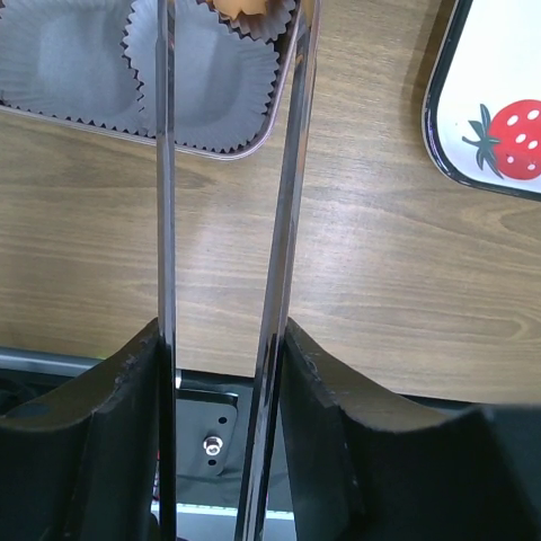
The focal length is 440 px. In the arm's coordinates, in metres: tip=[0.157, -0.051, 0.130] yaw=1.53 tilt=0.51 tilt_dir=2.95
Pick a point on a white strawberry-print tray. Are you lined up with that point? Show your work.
White strawberry-print tray: at (505, 106)
Going straight down, the gripper lands at: (206, 228)
Offset right in the image ≈ 0.171 m
Offset up in the image ≈ 0.067 m
Image right, in the arm's axes = (cos(yaw), sin(yaw)) = (cos(1.53), sin(1.53)) = (0.041, 0.999)
Image up, in the arm's axes = (-sin(yaw), cos(yaw)) = (-0.999, 0.041)
Move = offset right · image right + offset up · image up = 0.171 · (0.041, 0.999) + 0.067 · (-0.999, 0.041) = (-0.060, 0.174) m
New position = tip + move = (0.157, -0.051) + (-0.060, 0.174) = (0.097, 0.123) m
Distance to move = √((-0.060)² + 0.174²) = 0.184 m
Lined up (within 0.02 m)? 0.184 ≥ 0.02, so no
